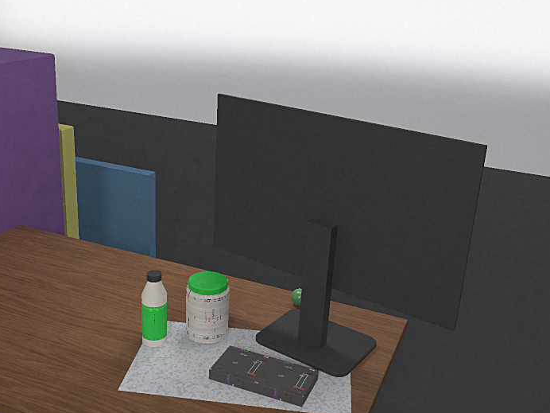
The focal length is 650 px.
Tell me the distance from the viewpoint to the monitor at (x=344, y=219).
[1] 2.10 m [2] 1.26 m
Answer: 2
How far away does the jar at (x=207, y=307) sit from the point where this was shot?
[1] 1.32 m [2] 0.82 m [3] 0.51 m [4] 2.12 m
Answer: 1
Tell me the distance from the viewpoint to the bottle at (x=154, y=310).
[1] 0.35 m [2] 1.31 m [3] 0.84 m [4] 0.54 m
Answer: 2
